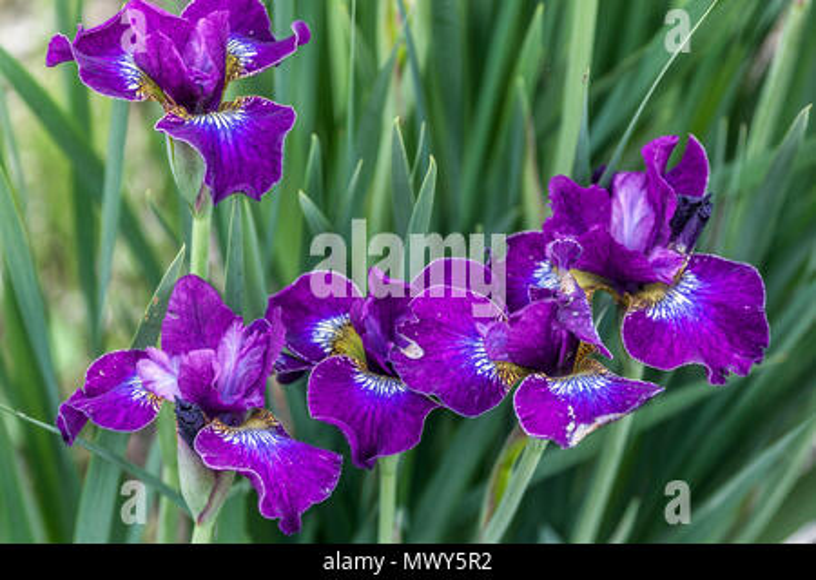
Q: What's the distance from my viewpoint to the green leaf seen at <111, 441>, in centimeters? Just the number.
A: 43.9
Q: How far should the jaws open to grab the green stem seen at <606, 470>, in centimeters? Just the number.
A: 0.6
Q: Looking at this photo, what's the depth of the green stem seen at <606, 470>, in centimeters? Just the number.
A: 44.3
